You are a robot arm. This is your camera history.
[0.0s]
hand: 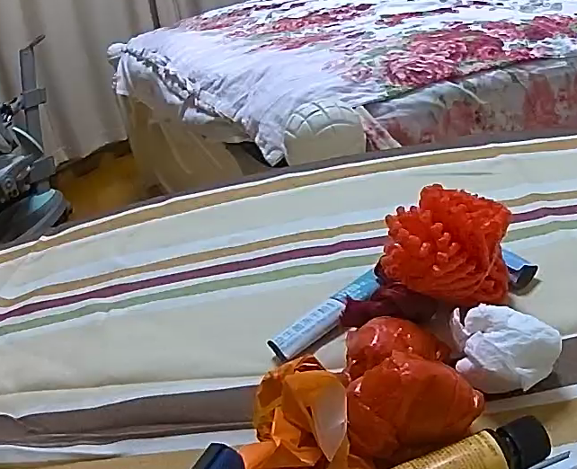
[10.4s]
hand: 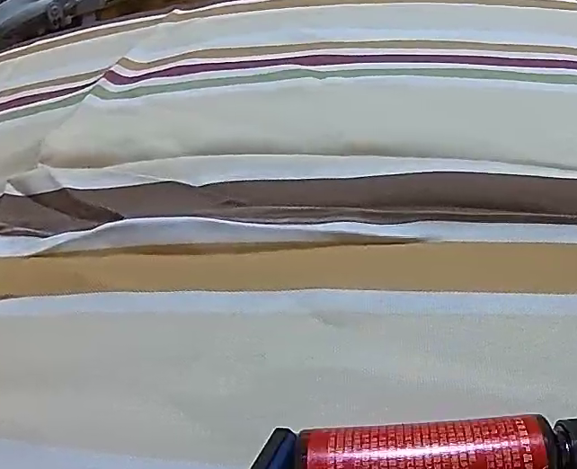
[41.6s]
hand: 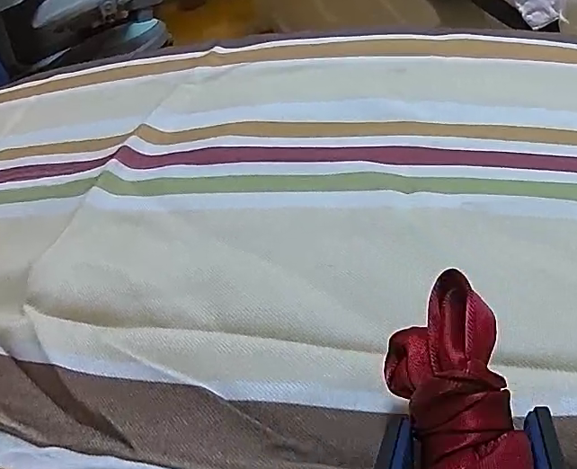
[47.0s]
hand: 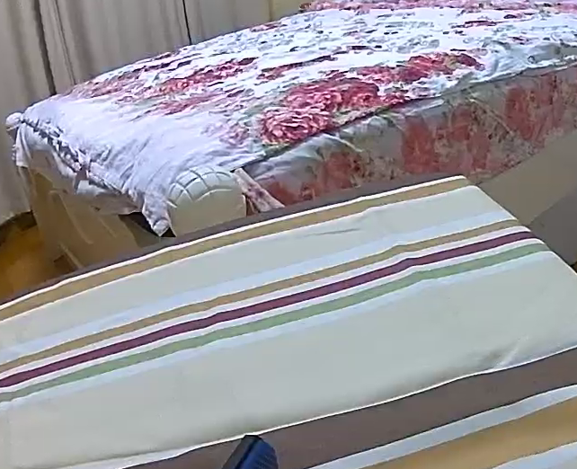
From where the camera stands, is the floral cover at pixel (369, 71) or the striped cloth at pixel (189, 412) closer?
striped cloth
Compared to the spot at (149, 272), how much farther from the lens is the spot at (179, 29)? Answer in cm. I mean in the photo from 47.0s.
247
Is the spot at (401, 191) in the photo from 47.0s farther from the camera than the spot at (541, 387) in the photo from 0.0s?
yes
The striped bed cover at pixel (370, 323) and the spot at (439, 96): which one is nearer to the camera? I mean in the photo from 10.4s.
striped bed cover at pixel (370, 323)
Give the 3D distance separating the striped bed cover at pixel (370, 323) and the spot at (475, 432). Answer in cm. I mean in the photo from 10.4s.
6
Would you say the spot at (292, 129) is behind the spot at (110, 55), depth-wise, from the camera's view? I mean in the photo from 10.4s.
no
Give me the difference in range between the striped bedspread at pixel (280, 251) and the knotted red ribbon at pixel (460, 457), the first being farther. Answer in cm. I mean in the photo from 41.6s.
10
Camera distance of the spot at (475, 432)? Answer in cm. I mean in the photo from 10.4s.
10
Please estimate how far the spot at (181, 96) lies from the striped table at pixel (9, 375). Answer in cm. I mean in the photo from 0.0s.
76
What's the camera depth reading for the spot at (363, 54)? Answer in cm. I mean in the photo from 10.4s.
30
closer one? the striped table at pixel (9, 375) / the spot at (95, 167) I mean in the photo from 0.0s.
striped table at pixel (9, 375)
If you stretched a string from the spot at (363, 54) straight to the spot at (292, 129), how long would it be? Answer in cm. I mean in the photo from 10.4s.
9
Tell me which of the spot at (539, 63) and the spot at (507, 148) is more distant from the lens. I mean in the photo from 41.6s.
spot at (539, 63)
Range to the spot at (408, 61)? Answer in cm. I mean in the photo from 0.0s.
71
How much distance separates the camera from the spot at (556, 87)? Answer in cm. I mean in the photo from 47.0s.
103
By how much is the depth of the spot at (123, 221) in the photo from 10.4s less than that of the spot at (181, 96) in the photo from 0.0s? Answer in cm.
81
